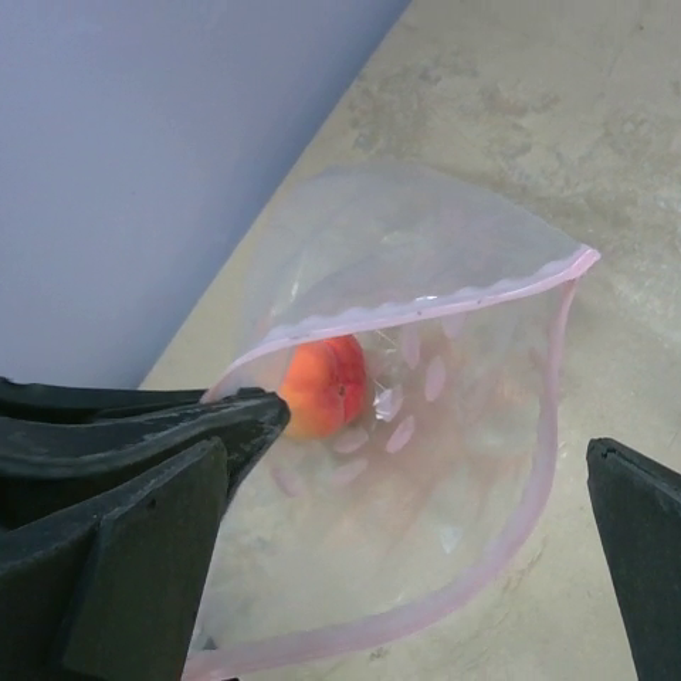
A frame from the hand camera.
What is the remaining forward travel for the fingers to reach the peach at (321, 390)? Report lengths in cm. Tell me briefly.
The axial distance from the jaws to the peach at (321, 390) is 16.1 cm.
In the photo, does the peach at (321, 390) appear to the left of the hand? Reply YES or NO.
YES
